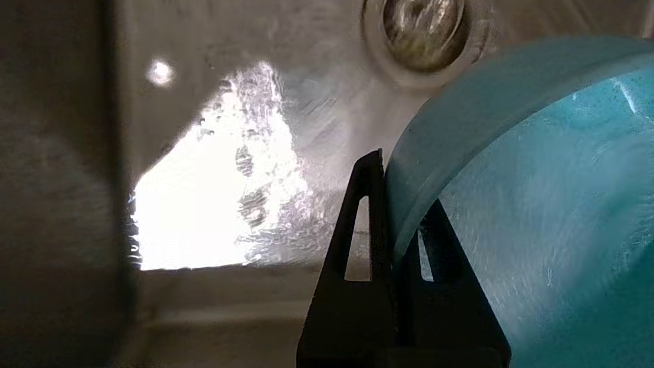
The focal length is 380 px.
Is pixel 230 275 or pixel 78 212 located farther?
pixel 230 275

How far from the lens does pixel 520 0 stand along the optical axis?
0.324 metres

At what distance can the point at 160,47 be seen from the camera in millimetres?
281

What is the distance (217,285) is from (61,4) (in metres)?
0.229

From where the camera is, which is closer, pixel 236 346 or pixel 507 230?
pixel 507 230

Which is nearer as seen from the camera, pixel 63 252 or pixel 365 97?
pixel 63 252

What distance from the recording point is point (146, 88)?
0.941 feet

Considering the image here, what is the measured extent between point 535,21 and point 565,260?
26.1 centimetres

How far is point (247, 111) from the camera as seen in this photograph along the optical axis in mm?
306

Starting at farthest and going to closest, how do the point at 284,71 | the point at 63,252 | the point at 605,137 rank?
1. the point at 284,71
2. the point at 63,252
3. the point at 605,137

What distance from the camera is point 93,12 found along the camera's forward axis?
253mm

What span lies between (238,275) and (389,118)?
0.625 feet

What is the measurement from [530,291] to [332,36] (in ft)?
0.760

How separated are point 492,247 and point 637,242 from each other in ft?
0.204

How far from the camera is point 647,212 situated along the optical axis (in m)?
0.151

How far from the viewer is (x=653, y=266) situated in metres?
0.152

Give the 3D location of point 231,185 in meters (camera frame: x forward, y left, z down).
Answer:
(0.319, 0.078, 0.001)

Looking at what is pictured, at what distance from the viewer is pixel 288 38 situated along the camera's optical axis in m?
0.297

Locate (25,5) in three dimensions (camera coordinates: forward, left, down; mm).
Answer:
(182, 139, -83)

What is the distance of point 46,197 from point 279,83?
17.1 centimetres

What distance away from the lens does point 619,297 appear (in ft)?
0.515

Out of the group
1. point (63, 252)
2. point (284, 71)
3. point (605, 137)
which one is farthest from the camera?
point (284, 71)

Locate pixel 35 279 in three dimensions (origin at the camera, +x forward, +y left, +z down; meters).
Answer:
(0.193, 0.142, 0.047)
